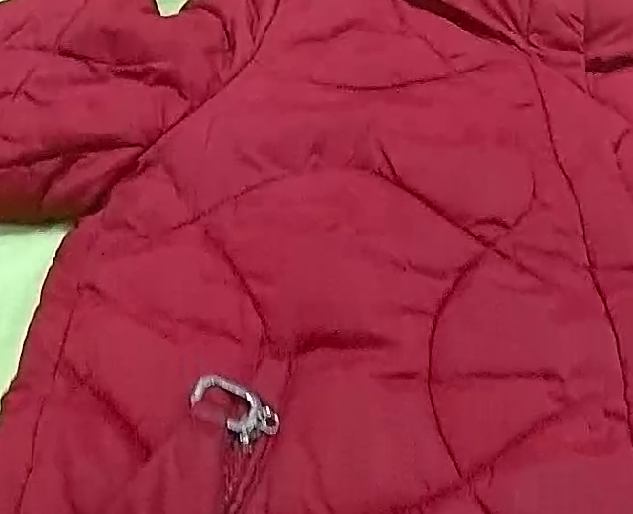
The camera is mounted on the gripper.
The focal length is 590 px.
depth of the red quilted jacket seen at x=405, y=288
Close to 22.5 cm.

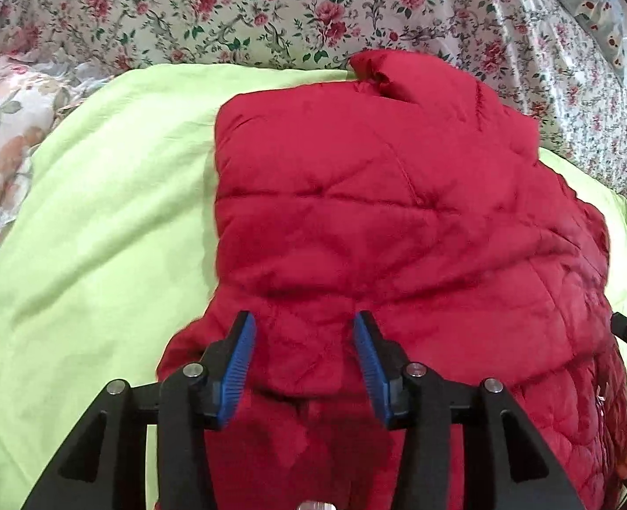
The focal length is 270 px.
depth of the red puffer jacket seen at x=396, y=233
Close to 10.9 cm.

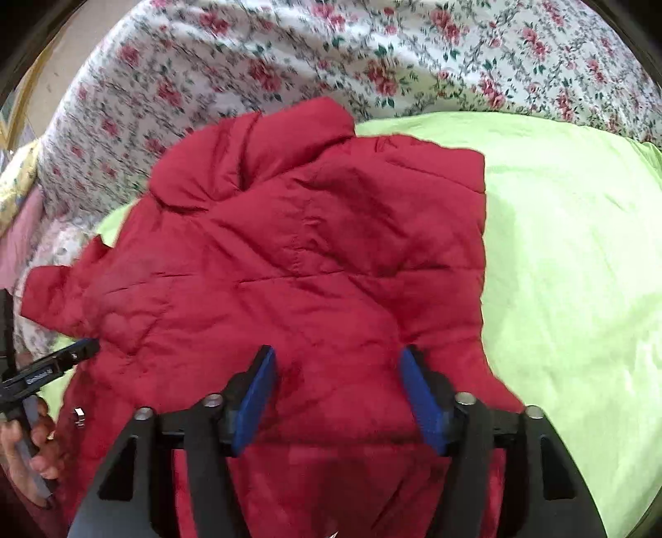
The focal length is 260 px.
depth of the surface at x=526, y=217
Close to 15.8 cm.

